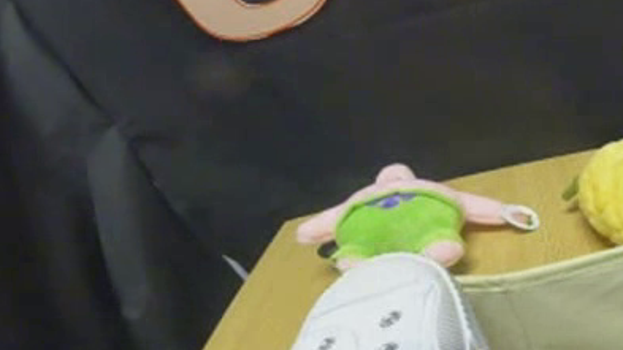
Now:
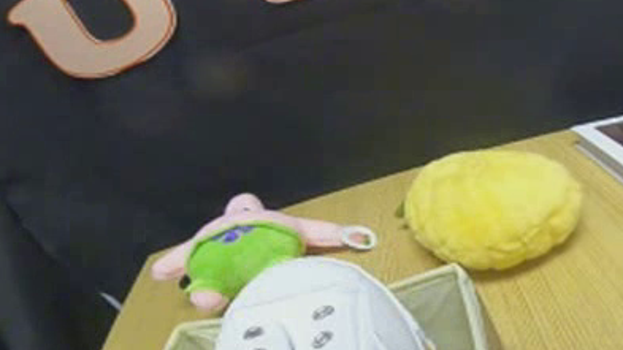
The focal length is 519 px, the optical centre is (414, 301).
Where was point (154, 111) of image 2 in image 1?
[302, 78]
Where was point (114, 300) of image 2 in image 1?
[240, 265]
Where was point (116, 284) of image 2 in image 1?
[244, 249]
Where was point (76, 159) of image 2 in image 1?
[216, 122]
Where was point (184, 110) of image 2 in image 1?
[335, 78]
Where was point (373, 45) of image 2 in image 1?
[536, 24]
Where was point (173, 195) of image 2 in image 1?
[312, 166]
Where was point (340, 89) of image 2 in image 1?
[500, 68]
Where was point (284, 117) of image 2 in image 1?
[440, 93]
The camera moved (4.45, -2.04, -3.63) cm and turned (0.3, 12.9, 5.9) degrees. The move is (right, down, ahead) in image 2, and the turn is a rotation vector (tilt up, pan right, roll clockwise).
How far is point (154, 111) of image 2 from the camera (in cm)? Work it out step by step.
Same point in image 1: (302, 78)
Lens distortion: too large to triangulate
Depth: about 71.2 cm
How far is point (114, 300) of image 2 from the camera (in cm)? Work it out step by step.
Same point in image 1: (240, 265)
Lens distortion: too large to triangulate
Depth: about 96.1 cm
